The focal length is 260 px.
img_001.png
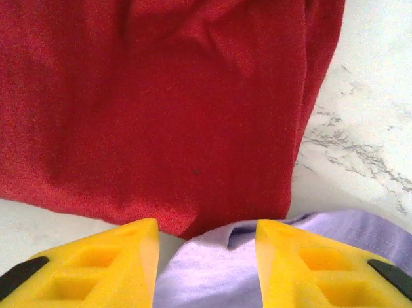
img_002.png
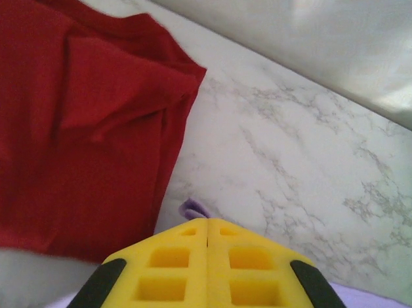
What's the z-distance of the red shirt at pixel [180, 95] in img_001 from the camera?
125mm
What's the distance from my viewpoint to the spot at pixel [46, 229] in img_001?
146mm
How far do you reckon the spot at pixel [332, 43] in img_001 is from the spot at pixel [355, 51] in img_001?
47mm
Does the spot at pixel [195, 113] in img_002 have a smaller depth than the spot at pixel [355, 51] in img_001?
no
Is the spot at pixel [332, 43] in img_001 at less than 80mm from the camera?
no
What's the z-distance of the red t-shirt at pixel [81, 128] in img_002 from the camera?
221mm
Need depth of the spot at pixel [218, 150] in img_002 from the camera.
305mm
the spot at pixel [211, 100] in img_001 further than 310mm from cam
no
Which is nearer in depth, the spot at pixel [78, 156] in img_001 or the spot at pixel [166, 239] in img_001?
the spot at pixel [78, 156] in img_001
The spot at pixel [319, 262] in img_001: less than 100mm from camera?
yes
